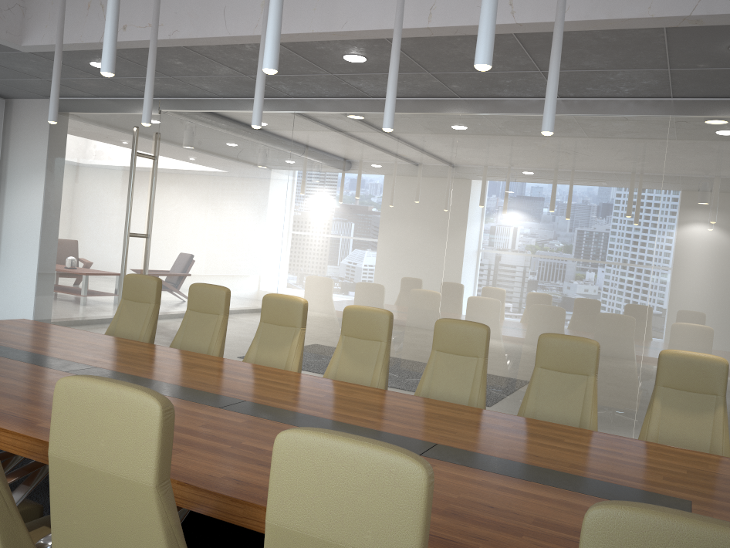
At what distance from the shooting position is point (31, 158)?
9818mm

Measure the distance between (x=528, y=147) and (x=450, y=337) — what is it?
2508 mm

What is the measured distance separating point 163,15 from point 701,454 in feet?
17.5

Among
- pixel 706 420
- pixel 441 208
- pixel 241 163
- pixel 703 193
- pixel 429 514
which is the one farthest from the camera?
pixel 241 163

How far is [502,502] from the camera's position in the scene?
9.24 ft

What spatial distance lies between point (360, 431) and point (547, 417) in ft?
5.61

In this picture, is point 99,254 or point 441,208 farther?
point 99,254

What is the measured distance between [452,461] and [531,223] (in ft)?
12.7

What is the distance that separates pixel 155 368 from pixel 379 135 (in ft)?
12.4

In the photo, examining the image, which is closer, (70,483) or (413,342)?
(70,483)

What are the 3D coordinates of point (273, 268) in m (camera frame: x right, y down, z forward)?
(-1.07, -0.06, 8.00)

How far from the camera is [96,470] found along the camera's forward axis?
2.05 metres

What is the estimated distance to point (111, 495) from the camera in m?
2.05

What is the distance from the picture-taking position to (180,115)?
28.3 feet

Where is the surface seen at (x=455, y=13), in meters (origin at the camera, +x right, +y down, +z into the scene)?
(0.64, -1.83, 4.79)

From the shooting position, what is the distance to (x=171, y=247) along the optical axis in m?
8.66

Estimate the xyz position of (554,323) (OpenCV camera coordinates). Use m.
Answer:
(1.83, 0.47, 6.60)

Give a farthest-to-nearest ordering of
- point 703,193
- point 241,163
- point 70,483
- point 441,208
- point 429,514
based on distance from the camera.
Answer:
point 241,163
point 441,208
point 703,193
point 70,483
point 429,514

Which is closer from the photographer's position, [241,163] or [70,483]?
[70,483]

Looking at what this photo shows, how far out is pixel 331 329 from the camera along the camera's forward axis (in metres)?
7.66

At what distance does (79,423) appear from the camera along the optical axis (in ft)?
6.82

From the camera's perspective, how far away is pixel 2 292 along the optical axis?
10.0m

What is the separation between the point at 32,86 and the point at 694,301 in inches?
323
